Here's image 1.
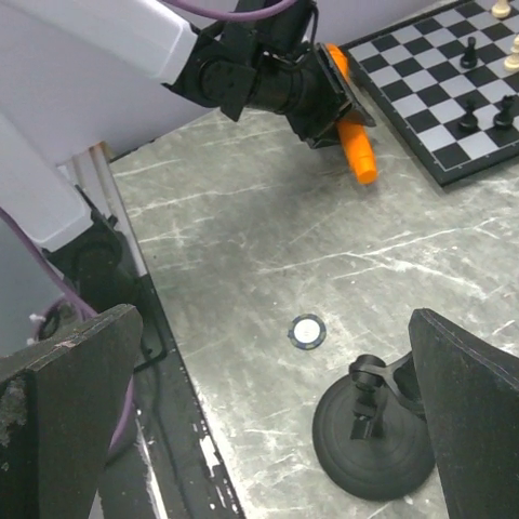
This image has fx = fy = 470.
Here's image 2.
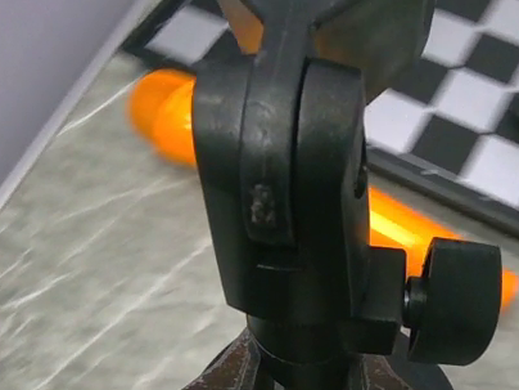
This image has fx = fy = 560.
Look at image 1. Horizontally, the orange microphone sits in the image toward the right.
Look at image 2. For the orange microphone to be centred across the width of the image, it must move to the right.
